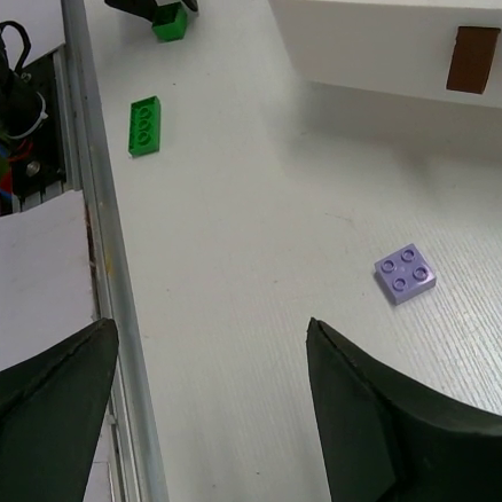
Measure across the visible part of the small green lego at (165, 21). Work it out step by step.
Physical size ≈ 3.9 cm
Edges: (153, 21), (187, 21)
Apparent size = 187 - 153 = 34 px
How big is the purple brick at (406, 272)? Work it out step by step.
Physical size ≈ 3.4 cm
Edges: (383, 285), (426, 262)
Apparent size = sqrt((426 - 383)^2 + (285 - 262)^2) = 49 px
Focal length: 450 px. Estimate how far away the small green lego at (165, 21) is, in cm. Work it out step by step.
Depth = focal length * physical size / apparent size = 450 * 3.9 / 34 = 51.6 cm
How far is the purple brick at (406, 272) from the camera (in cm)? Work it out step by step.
Depth = focal length * physical size / apparent size = 450 * 3.4 / 49 = 31.2 cm
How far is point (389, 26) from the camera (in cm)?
25.6
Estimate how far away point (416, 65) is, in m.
0.273
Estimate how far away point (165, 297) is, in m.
0.413
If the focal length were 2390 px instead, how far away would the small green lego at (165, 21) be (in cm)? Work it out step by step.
Depth = focal length * physical size / apparent size = 2390 * 3.9 / 34 = 274.1 cm
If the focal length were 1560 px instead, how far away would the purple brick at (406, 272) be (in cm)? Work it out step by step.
Depth = focal length * physical size / apparent size = 1560 * 3.4 / 49 = 108.2 cm
